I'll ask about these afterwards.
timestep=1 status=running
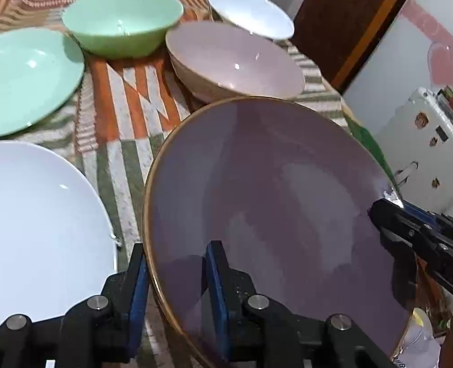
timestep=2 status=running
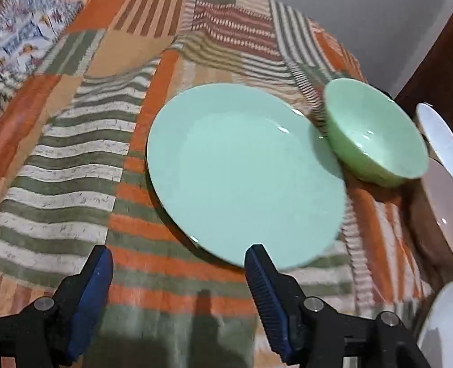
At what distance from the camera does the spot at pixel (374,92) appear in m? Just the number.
0.299
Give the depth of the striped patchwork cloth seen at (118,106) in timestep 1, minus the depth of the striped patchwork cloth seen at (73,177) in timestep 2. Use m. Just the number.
0.031
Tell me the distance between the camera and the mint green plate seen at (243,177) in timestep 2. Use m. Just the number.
0.232
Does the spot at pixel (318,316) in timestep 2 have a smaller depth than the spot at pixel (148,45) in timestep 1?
yes
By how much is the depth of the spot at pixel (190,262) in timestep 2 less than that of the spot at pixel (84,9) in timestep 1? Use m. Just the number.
0.078
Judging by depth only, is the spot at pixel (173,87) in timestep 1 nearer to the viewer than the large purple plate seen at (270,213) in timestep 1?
no
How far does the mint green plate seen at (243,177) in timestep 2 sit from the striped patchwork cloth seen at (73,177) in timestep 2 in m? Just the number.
0.138
